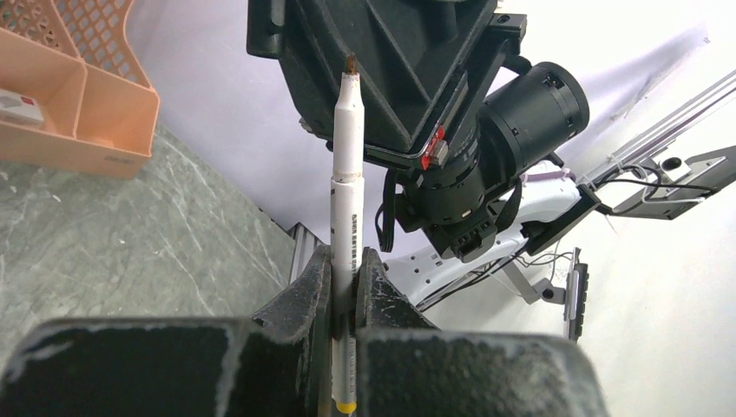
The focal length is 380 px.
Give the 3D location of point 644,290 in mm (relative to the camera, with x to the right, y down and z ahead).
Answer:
(897, 258, 1198)

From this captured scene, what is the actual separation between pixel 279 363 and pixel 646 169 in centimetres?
82.8

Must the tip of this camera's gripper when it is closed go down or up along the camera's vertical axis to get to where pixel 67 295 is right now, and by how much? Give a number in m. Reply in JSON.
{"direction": "down", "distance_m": 0.051}

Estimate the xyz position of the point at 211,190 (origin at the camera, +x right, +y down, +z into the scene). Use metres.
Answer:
(-0.236, -0.031, 0.567)

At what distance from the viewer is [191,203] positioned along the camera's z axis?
507mm

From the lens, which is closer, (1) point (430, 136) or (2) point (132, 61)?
(1) point (430, 136)

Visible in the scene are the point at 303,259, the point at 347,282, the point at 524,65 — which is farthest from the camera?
the point at 303,259

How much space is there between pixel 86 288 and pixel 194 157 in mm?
318

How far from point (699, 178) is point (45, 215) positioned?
871mm

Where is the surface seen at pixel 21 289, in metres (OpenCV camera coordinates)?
(-0.257, 0.059, 0.276)

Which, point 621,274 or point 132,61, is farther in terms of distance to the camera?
point 621,274

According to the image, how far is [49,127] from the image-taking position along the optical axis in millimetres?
355

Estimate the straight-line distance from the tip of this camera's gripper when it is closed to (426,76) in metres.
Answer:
0.081

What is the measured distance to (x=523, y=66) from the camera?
248 mm

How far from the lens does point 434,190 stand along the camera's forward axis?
0.233 metres

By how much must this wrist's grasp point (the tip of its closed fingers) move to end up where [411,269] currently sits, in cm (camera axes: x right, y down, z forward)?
(6.0, 5.4, 30.7)

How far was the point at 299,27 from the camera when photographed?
0.371ft

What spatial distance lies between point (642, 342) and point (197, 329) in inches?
67.12

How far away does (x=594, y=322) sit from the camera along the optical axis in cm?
124.5

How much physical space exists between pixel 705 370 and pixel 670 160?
129.3 centimetres

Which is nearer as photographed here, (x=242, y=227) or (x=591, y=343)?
(x=242, y=227)

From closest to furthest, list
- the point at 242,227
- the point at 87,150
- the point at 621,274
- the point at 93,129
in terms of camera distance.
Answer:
1. the point at 87,150
2. the point at 93,129
3. the point at 242,227
4. the point at 621,274

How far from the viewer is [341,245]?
11.2 cm

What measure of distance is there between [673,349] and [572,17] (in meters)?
1.345

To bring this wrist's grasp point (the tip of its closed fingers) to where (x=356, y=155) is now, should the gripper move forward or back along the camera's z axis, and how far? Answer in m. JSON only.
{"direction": "back", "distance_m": 0.045}

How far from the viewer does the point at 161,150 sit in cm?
52.9

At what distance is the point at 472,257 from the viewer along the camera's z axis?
0.305 meters
